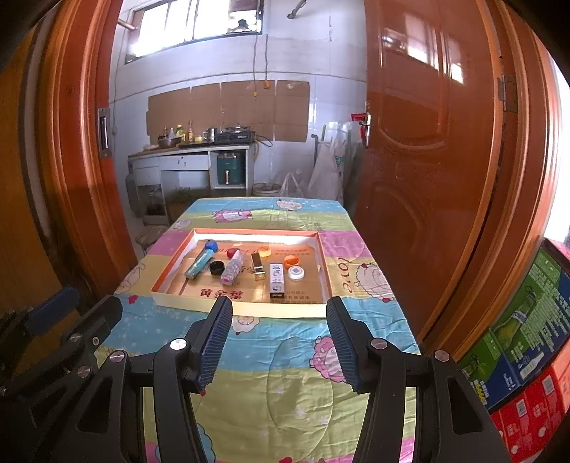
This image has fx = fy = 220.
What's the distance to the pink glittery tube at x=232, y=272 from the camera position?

0.385 m

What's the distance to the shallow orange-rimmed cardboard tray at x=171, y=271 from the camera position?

0.391 m

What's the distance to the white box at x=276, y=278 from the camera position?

0.386 m

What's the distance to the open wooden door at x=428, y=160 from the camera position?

0.551 m

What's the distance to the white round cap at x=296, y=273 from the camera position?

0.397 m

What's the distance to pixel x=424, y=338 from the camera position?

0.602 m

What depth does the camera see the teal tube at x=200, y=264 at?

0.409 m

